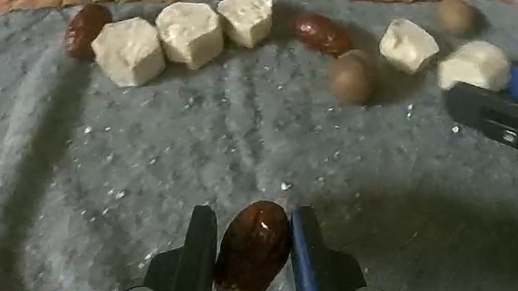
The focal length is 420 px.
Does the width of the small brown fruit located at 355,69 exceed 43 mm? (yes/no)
no
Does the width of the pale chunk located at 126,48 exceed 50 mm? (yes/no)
no
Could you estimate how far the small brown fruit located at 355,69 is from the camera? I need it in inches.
about 6.6 in
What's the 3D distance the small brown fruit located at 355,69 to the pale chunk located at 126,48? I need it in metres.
about 0.095 m
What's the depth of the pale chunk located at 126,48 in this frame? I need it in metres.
about 0.166 m
